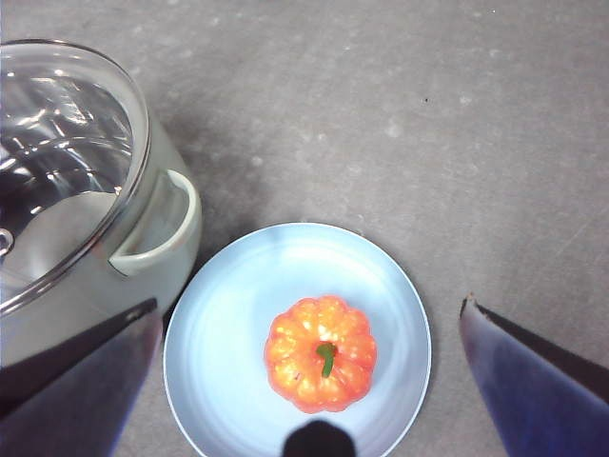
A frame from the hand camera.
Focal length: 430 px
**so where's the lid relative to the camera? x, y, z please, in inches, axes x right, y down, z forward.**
[-7.6, -3.5, 13.8]

